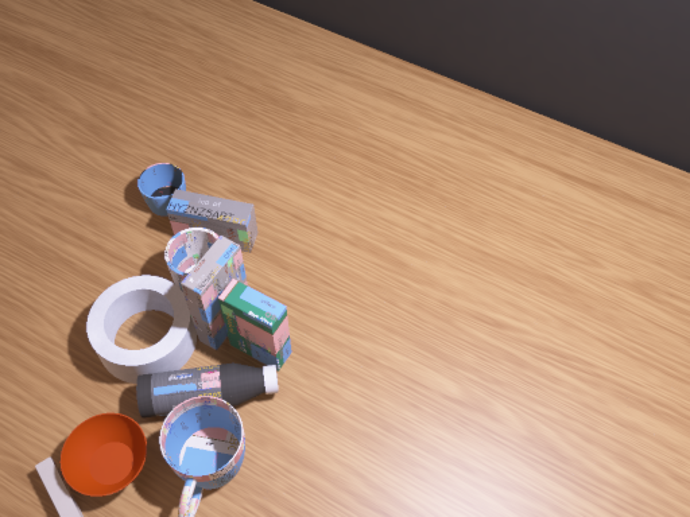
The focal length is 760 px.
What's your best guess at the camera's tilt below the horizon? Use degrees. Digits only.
57
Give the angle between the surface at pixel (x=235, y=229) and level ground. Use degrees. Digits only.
89
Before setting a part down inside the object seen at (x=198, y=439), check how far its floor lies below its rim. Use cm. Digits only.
7
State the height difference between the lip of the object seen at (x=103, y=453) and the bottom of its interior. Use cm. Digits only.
3
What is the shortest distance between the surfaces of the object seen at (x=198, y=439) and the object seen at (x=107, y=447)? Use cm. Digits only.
2
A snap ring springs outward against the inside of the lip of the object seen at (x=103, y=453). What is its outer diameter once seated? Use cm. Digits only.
8
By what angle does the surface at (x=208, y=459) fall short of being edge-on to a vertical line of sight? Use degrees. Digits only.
90
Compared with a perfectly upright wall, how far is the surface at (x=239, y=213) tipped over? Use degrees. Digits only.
90
